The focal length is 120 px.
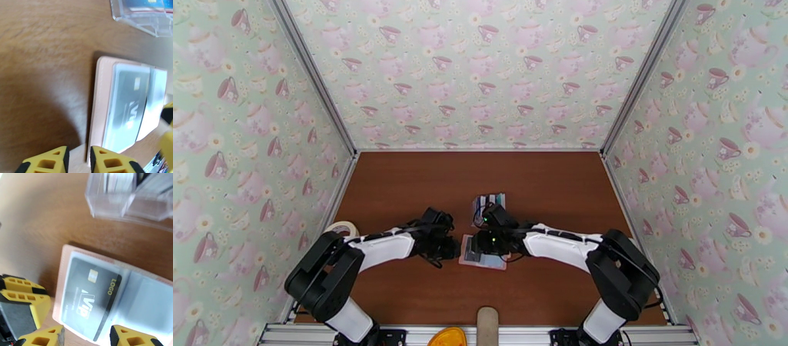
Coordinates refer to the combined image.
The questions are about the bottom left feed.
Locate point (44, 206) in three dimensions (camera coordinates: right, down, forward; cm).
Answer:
(-6.4, -8.0, 15.9)

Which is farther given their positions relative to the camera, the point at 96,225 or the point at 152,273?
the point at 96,225

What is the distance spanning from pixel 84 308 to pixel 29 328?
0.229ft

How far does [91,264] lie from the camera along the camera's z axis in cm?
12.1

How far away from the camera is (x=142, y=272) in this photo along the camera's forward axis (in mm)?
102

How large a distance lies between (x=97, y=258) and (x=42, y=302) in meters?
0.076

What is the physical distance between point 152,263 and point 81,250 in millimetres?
75

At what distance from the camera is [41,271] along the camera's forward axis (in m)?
0.166

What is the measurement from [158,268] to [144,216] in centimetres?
5.0

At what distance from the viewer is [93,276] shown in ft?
0.394

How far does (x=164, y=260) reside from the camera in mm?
92

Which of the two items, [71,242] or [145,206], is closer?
[145,206]

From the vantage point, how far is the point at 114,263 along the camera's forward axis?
0.114m

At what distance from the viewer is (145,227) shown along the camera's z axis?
0.324ft

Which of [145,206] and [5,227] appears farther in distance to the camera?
[5,227]

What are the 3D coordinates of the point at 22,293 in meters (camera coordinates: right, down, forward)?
(-0.071, 0.036, 0.113)

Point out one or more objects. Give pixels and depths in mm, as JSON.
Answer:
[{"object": "holder", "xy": [156, 300], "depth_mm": 93}]

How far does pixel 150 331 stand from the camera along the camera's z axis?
9.4 centimetres
